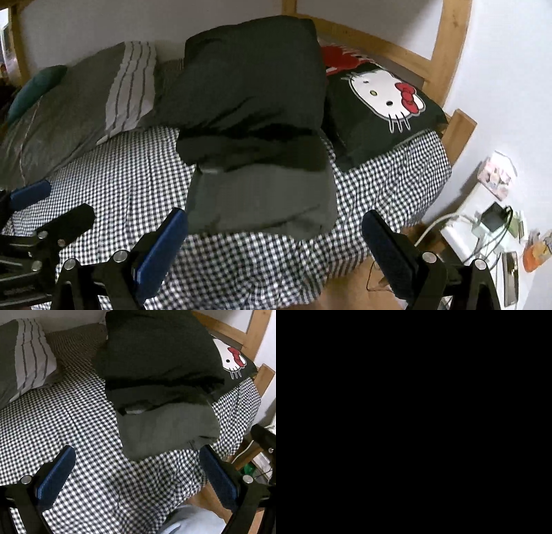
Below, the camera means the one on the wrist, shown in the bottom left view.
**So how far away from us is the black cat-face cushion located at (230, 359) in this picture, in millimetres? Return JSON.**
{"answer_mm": 561}

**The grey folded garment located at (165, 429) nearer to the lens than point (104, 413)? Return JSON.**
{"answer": true}

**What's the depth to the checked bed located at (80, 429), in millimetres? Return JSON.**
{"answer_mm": 434}

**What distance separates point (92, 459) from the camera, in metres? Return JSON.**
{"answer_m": 0.381}

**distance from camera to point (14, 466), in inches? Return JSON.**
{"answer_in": 12.7}

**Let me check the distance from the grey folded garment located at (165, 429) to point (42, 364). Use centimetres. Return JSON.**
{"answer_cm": 56.2}

